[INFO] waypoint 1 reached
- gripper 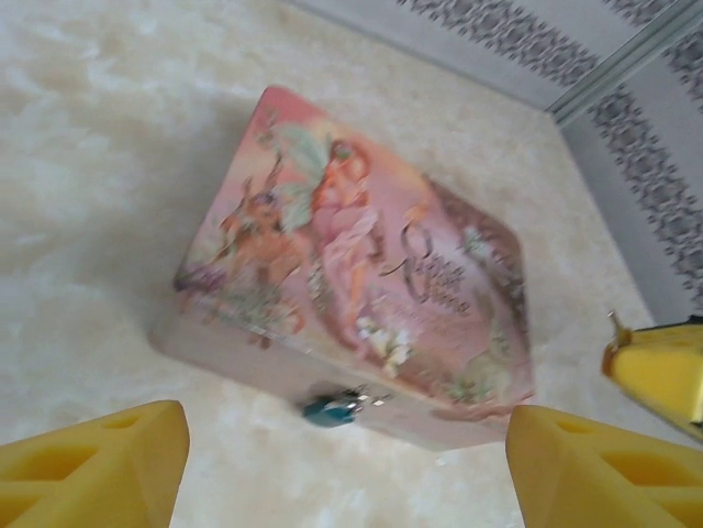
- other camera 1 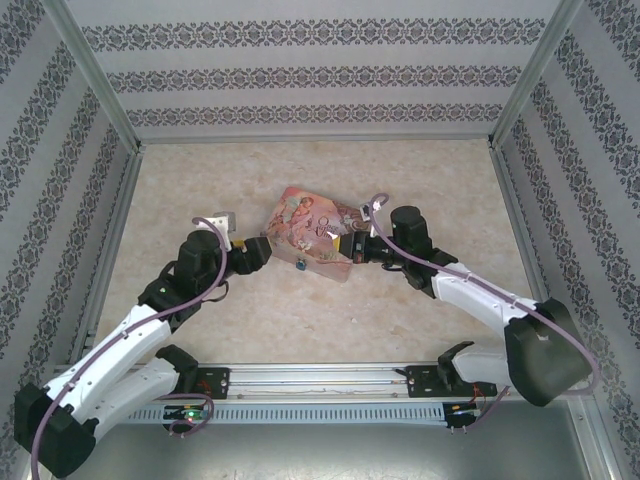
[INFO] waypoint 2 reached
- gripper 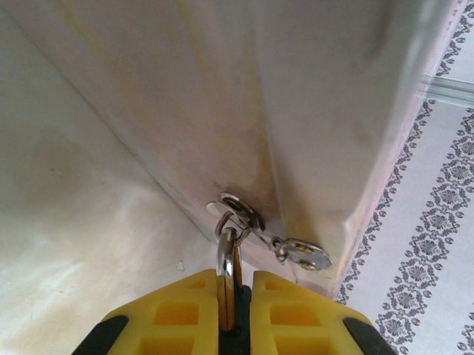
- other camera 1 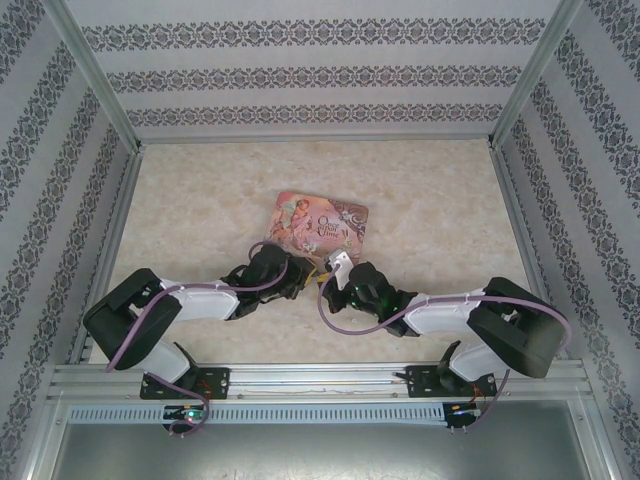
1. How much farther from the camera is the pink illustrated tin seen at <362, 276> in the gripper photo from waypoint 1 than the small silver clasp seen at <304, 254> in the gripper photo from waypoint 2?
17.7 centimetres
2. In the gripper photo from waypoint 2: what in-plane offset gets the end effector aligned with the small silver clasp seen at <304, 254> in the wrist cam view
2.0 centimetres to the right / 1.6 centimetres up
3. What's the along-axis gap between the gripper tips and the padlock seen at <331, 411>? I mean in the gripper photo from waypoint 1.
12.8 centimetres
